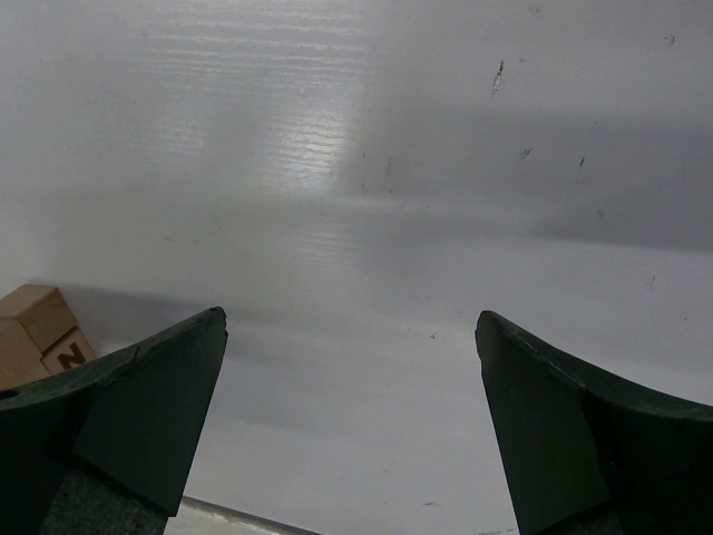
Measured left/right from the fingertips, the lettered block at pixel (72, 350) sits 19.0 cm to the left.
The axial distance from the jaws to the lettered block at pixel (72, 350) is 5.8 cm.
